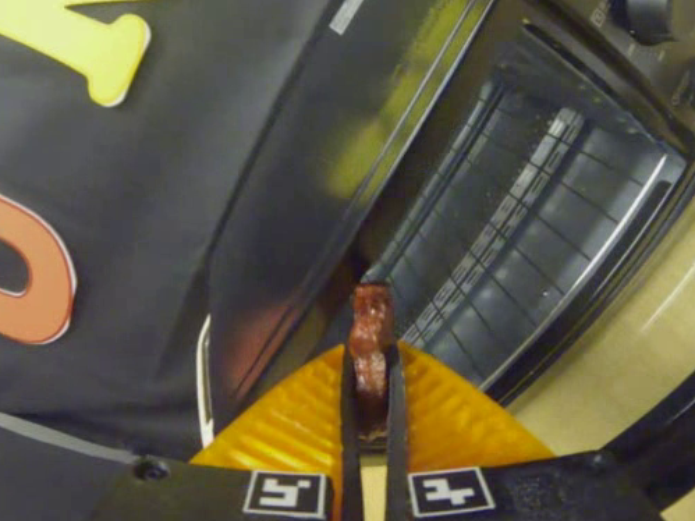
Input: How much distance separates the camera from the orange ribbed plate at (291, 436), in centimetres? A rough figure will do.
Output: roughly 9 cm
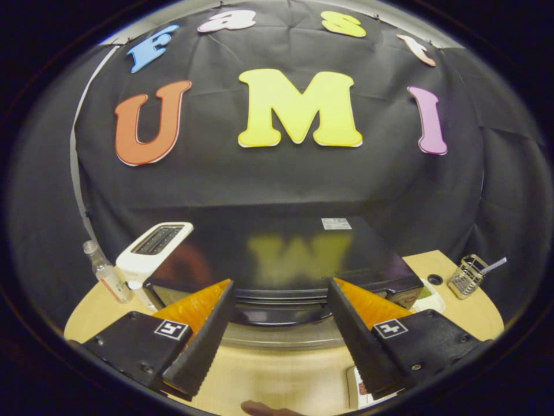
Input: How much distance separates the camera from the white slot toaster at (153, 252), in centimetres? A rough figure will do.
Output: roughly 28 cm
